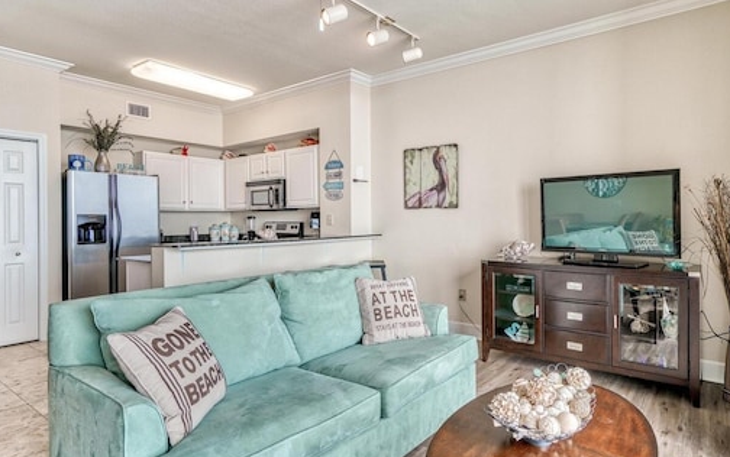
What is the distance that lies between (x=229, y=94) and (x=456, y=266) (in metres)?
3.36

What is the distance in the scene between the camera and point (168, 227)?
5.97 meters

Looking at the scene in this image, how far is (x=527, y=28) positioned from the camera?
3468mm

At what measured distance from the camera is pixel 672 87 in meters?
3.01

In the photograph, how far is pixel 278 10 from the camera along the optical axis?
3.29 metres

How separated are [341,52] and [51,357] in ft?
10.8

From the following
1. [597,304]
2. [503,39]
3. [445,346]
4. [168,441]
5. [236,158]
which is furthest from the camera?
[236,158]

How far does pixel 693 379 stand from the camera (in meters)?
2.59

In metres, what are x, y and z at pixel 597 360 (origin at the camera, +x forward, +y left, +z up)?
(3.00, -1.65, -0.94)

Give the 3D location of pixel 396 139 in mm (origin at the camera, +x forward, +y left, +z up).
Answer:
(4693, -352, 975)

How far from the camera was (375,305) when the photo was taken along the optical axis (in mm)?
2712

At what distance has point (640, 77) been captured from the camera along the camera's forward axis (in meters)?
3.15

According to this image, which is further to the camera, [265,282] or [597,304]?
[597,304]

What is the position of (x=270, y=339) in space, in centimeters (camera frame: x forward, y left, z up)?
(228, 47, -56)

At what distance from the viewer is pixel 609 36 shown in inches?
129

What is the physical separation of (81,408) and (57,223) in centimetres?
379

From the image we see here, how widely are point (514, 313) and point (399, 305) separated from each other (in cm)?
125

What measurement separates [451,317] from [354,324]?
199 centimetres

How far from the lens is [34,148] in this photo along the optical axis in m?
4.56

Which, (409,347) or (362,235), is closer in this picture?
(409,347)

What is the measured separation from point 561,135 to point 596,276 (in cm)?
128

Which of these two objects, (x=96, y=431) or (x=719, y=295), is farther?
(x=719, y=295)

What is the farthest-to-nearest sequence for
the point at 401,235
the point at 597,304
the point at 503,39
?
the point at 401,235, the point at 503,39, the point at 597,304
